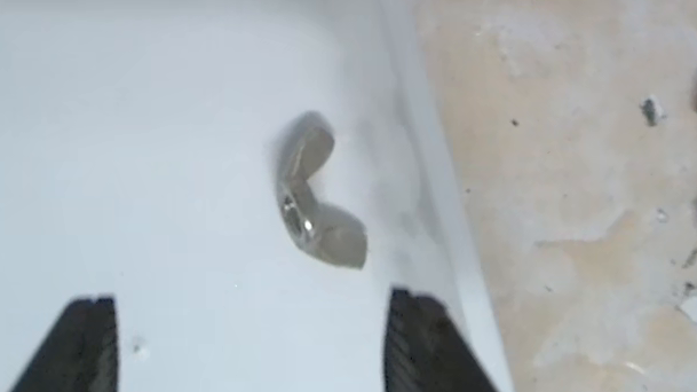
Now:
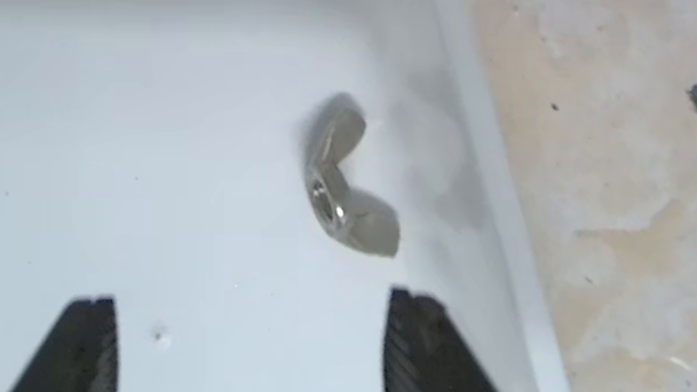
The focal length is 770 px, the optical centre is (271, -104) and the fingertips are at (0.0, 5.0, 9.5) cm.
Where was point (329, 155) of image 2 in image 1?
[299, 171]
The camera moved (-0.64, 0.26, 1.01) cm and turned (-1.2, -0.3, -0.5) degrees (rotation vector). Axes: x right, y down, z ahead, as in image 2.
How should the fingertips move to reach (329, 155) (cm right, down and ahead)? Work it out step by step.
In image 1: (299, 171)
Lens distortion: small
With the camera's turn undone = (299, 171) rotated by (1.2, 0.3, 0.5) degrees = (301, 153)
Parallax in x = 301 − 329 = -28 px
Pixels from centre = 301 − 271 = 30 px
Depth = (focal length × move right − pixels from centre × move ahead) ÷ parallax = (770 × (-0.64) − 30 × 1.01) ÷ (-28) = (-492.8 − 30.3) ÷ (-28) = -523.1 ÷ (-28) = 18.7 cm
Right of the camera ≈ 1.4 cm
Down from the camera ≈ 5.9 cm
Offset = (right, down, depth) − fingertips = (1.4, 5.9, 18.7) − (0.0, 5.0, 9.5) = (1.4, 0.9, 9.2) cm
Would the fingertips close on that exact spot? no
